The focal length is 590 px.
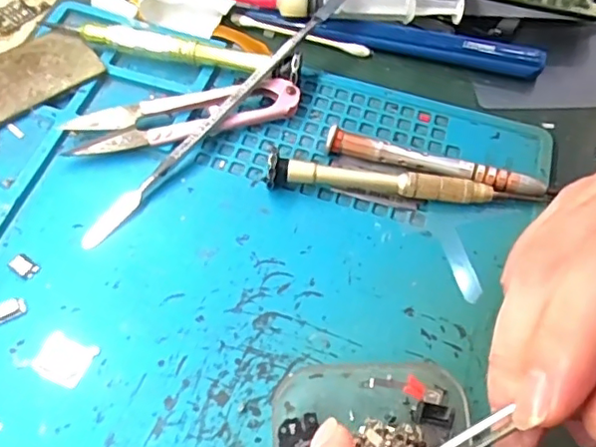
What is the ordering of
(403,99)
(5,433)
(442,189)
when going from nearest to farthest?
(5,433), (442,189), (403,99)

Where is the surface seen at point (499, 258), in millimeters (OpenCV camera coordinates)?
(81, 14, 239)

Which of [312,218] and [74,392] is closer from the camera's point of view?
[74,392]

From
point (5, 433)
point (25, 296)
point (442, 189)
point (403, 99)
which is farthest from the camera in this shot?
point (403, 99)

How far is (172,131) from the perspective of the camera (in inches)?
9.97

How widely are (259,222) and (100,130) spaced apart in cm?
8.0

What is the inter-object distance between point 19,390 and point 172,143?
4.45 inches

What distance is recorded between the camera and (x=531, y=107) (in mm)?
283

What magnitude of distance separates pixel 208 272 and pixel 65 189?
72 mm

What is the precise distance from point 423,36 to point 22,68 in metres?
0.189

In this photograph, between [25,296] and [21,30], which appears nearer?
[25,296]

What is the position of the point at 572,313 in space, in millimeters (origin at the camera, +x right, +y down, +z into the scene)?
(66, 22, 143)

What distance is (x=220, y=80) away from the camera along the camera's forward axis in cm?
28.1

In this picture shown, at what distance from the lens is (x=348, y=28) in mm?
292

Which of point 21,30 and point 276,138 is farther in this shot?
point 21,30

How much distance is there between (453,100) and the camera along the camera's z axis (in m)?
0.282

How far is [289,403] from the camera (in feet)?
0.660

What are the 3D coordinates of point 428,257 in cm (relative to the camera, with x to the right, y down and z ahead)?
(5.2, 1.4, 23.8)

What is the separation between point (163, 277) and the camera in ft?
0.753

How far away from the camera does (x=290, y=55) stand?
272 mm

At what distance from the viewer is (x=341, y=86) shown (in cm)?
28.2

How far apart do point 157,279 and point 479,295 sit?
12.5 cm

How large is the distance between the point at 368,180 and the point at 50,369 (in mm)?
140
